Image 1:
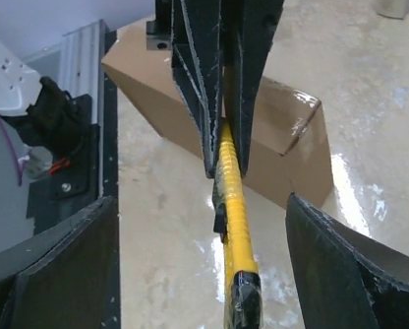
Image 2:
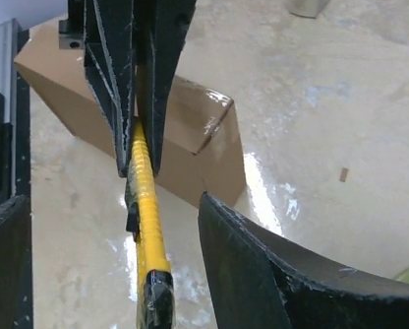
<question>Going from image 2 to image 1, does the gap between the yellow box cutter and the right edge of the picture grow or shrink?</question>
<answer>Shrink</answer>
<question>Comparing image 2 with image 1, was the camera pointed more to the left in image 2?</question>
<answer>No</answer>
